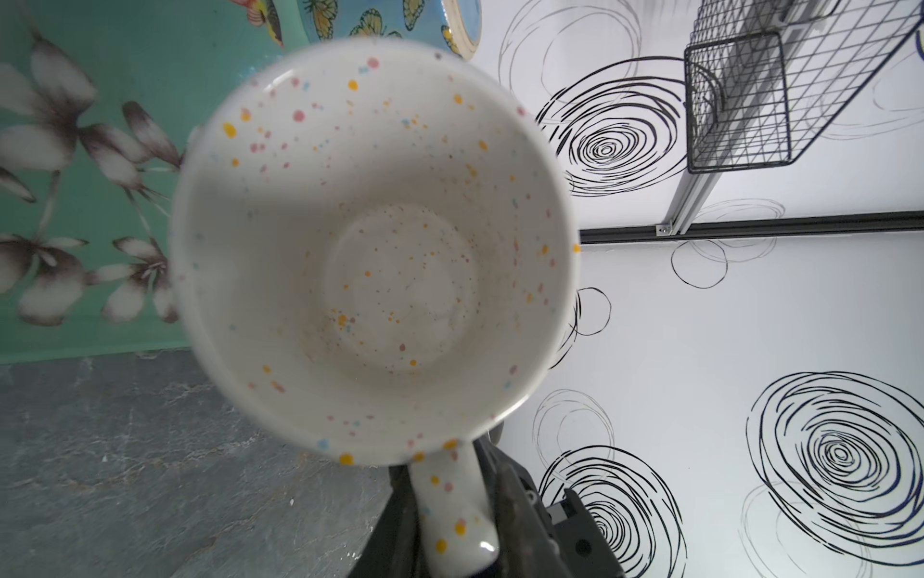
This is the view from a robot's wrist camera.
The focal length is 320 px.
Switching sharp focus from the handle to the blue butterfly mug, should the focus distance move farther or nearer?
farther

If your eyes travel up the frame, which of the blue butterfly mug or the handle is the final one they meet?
the blue butterfly mug

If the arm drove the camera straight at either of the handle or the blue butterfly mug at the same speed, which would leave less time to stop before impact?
the handle

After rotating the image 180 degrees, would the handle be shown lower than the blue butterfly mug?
no

